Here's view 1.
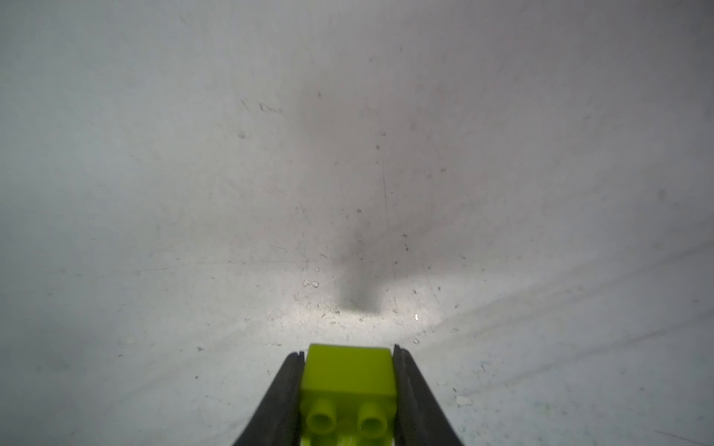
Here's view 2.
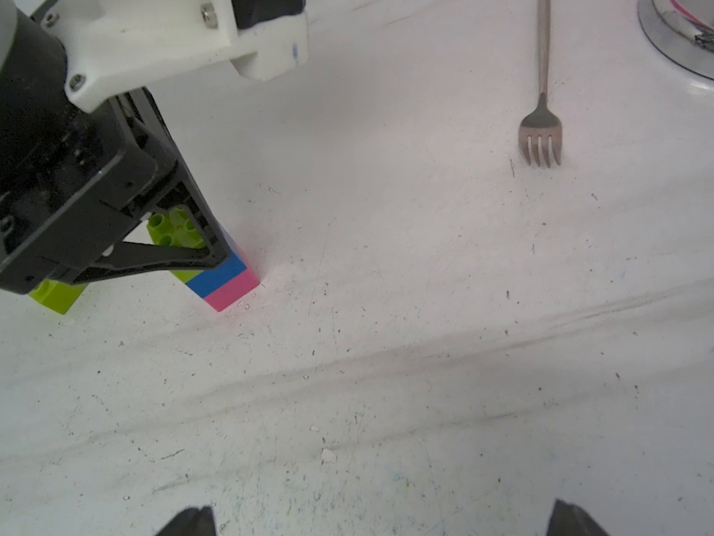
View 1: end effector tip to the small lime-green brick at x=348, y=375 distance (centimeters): 1.5
